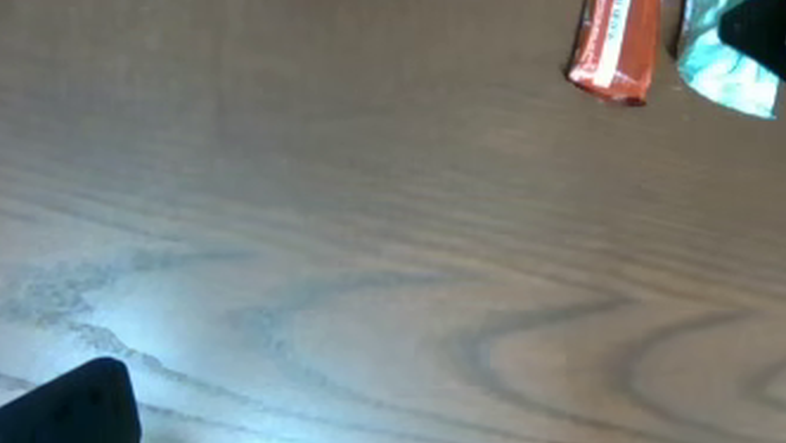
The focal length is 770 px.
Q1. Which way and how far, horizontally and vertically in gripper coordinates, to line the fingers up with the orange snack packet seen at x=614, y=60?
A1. 6.7 centimeters to the right, then 8.5 centimeters down.

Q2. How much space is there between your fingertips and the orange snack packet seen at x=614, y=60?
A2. Around 36.0 centimeters.

